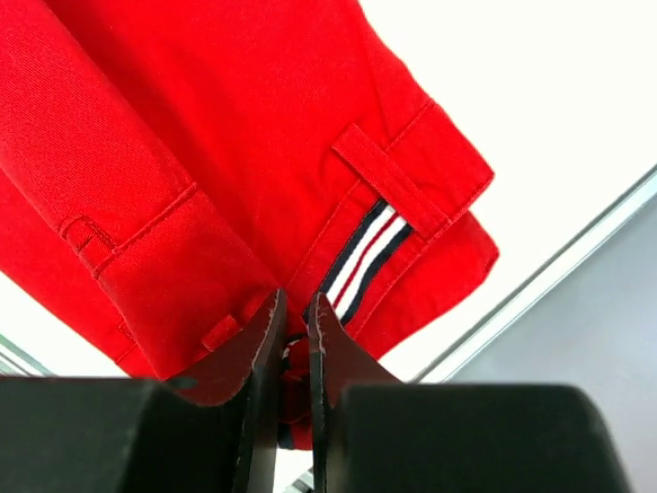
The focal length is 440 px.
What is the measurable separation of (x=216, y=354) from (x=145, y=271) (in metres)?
0.07

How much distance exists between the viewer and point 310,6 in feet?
0.56

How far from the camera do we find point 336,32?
0.17 m

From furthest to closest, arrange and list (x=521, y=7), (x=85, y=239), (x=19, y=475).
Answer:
(x=521, y=7), (x=85, y=239), (x=19, y=475)

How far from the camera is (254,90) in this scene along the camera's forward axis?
17.3 centimetres

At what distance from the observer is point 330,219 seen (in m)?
0.18

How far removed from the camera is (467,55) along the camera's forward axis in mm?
222

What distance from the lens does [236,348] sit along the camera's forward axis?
0.10 m

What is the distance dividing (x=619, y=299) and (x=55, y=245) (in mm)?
295

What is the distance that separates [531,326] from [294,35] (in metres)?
0.21

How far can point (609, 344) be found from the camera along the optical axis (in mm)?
251

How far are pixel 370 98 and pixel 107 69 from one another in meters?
0.10

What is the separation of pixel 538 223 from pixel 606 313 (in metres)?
0.07

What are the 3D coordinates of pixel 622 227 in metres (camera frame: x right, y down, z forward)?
(0.170, -0.011, 0.256)

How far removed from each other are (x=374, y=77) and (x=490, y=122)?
8.8 cm

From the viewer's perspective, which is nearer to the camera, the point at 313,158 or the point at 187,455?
the point at 187,455

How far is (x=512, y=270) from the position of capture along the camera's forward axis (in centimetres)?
25.5

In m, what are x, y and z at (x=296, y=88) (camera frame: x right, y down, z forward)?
(-0.012, -0.061, 0.173)

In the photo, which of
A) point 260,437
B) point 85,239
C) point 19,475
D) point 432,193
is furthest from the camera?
point 432,193

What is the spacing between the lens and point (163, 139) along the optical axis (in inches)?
6.83

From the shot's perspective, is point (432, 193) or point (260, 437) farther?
point (432, 193)

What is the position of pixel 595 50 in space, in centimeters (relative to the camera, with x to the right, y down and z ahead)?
(13.1, -9.6, 21.9)

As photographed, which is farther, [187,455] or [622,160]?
[622,160]
